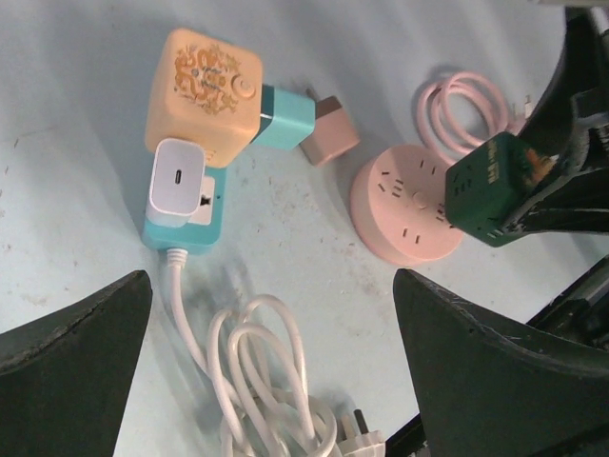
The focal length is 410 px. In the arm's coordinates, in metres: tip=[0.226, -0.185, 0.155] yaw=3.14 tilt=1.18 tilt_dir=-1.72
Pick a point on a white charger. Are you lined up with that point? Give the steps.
White charger: at (179, 164)
Where the gripper would land if lowered vertically: (202, 308)
Error right in the picture: about -0.028 m
Error up in the picture: about 0.072 m
Picture right, in the arm's axes = (cos(yaw), sin(yaw)) = (cos(3.14), sin(3.14)) = (-1.000, 0.002)
Picture up, in the arm's axes = (-sin(yaw), cos(yaw)) = (-0.002, -1.000)
Move = error right * picture right + error up * picture up = -0.028 * (-1.000, 0.002) + 0.072 * (-0.002, -1.000) = (0.028, -0.072) m
Goal = tip + move = (0.226, -0.185) + (0.028, -0.072) = (0.254, -0.257) m
Length of the move = sqrt(0.028^2 + (-0.072)^2) = 0.077 m
Lined up (within 0.02 m)? 0.077 >= 0.02, so no
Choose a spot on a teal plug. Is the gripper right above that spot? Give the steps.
Teal plug: at (288, 109)
Where the gripper would land if lowered vertically: (202, 308)
Error right in the picture: about 0.038 m
Error up in the picture: about 0.123 m
Picture right, in the arm's axes = (cos(yaw), sin(yaw)) = (cos(3.14), sin(3.14)) = (-1.000, 0.002)
Picture up, in the arm's axes = (-sin(yaw), cos(yaw)) = (-0.002, -1.000)
Move = error right * picture right + error up * picture up = 0.038 * (-1.000, 0.002) + 0.123 * (-0.002, -1.000) = (-0.038, -0.123) m
Goal = tip + move = (0.226, -0.185) + (-0.038, -0.123) = (0.188, -0.308) m
Length of the move = sqrt((-0.038)^2 + (-0.123)^2) = 0.129 m
Lined up (within 0.02 m)? 0.129 >= 0.02, so no
